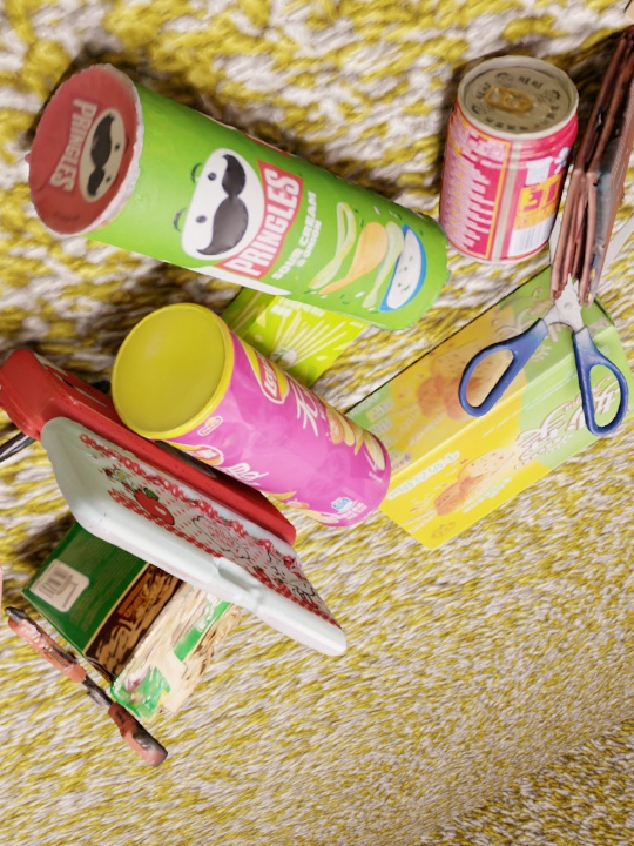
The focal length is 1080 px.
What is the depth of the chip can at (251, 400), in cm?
62.3
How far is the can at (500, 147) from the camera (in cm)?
57.7
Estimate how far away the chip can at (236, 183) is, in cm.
52.5
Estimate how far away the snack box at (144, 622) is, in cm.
71.2
